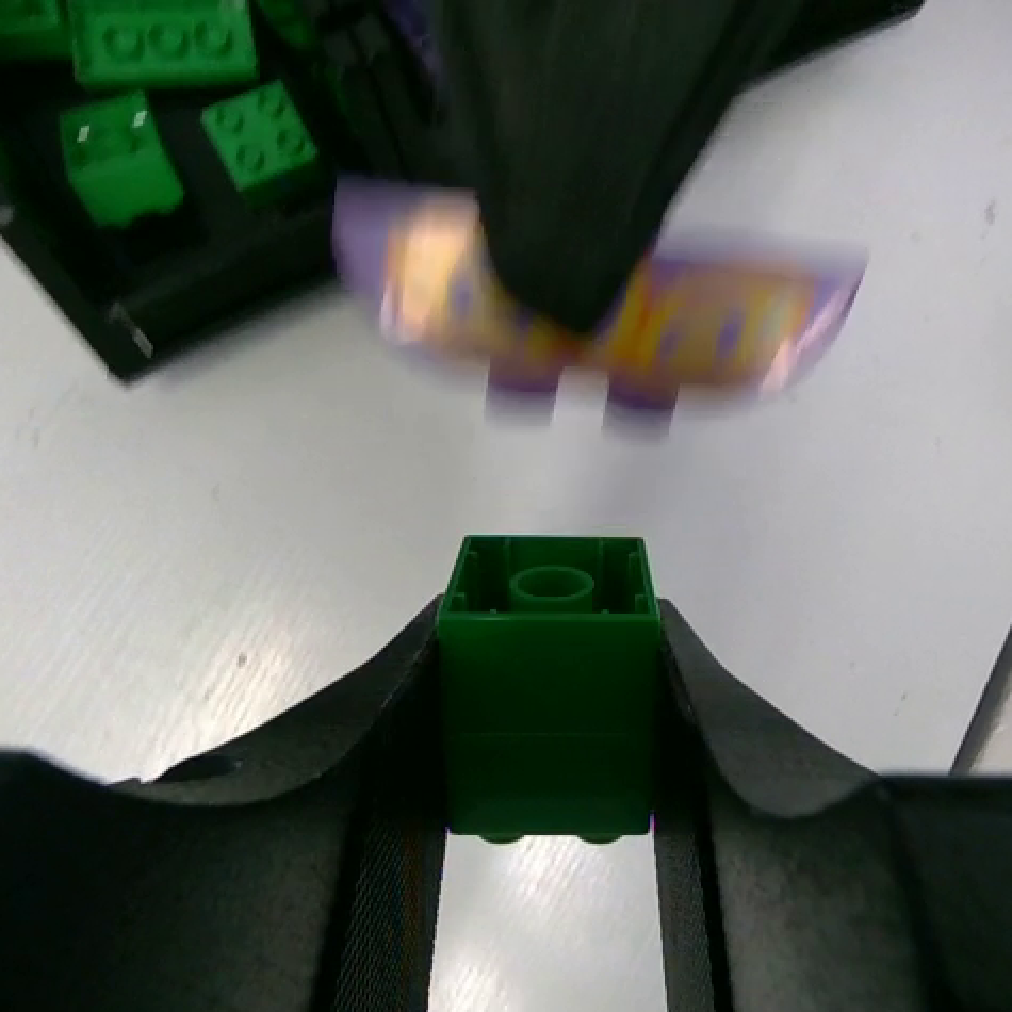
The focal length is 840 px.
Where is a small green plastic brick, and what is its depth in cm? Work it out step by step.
Position in the image: (120, 175)
Endpoints: (68, 178), (161, 147)
Size in the image = √((161 − 68)² + (178 − 147)²) = 98 px
Physical size ≈ 3.2 cm
Depth = focal length × physical size / size in the image = 840 × 3.2 / 98 = 27.4 cm
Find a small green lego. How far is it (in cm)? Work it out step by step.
Position in the image: (263, 143)
Endpoints: (225, 164), (302, 124)
Size in the image = √((302 − 225)² + (164 − 124)²) = 87 px
Physical size ≈ 3.2 cm
Depth = focal length × physical size / size in the image = 840 × 3.2 / 87 = 30.9 cm
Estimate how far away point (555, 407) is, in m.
0.341
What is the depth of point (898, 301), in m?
0.375
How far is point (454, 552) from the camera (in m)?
0.328
